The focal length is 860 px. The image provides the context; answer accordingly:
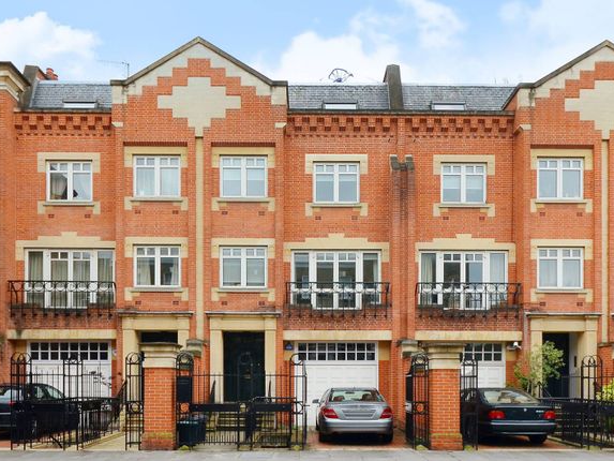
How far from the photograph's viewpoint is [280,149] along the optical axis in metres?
26.6

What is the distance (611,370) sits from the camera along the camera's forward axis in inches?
1012

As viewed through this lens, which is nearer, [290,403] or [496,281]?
[290,403]

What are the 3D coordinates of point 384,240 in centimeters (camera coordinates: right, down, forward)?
(243, 32, 2721)

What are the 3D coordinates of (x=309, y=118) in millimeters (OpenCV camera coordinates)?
(67, -3519, 27129)

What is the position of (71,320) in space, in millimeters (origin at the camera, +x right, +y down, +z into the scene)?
(-7195, 2731, 26239)

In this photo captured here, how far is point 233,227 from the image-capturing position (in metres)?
26.7

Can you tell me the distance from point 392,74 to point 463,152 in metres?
4.24

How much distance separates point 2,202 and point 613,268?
1897 centimetres

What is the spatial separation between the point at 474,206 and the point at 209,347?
30.8 feet

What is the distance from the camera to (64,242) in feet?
88.1

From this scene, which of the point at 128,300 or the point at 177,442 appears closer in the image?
the point at 177,442

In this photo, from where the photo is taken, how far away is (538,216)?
27.0m

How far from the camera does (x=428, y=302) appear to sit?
26966 millimetres

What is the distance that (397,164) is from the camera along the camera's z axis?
88.0 feet

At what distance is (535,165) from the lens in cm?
2702

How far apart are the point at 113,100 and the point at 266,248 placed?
259 inches

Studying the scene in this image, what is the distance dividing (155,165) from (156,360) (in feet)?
31.9

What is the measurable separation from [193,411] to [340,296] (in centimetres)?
889

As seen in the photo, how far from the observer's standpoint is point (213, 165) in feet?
87.7

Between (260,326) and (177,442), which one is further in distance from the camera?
(260,326)
